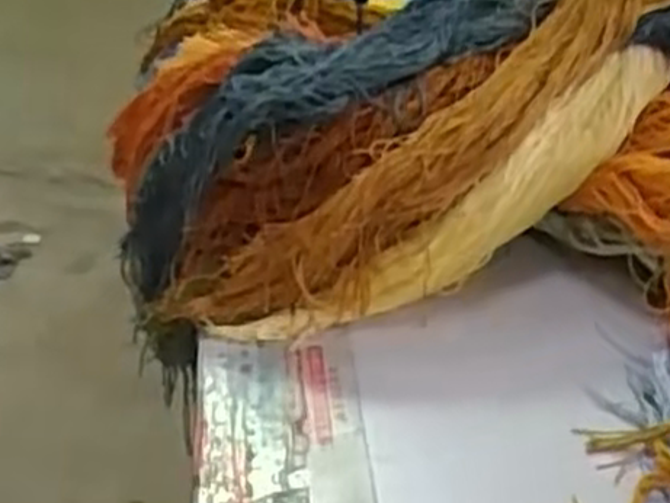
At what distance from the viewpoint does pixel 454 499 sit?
503 millimetres

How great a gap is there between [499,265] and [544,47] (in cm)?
13.7

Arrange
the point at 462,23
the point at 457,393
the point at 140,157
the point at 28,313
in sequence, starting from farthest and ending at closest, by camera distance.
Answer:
the point at 28,313
the point at 140,157
the point at 462,23
the point at 457,393

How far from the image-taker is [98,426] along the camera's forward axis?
1.415 m

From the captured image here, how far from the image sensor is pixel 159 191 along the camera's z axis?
0.630 metres

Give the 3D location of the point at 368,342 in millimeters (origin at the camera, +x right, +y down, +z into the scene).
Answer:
(19, 51, 612)

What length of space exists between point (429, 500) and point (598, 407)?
116mm

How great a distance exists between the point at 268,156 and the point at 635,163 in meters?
0.213

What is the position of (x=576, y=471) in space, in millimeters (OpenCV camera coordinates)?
(119, 109, 523)

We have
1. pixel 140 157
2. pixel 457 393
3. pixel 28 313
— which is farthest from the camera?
pixel 28 313

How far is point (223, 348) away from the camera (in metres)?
0.595

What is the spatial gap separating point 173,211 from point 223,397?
12.6 cm

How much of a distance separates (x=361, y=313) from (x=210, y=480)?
0.143 metres

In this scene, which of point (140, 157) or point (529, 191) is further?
point (140, 157)

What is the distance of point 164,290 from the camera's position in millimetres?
611

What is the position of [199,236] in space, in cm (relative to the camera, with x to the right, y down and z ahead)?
(-7.6, -0.9, 61.9)

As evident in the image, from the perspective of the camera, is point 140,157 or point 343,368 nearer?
point 343,368

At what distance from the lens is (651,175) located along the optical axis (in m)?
0.607

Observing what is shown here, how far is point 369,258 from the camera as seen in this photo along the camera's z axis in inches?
23.50

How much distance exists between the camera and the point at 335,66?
630mm

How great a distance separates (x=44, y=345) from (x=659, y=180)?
3.621ft

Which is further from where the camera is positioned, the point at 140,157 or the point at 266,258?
the point at 140,157

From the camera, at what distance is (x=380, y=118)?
61.3 cm
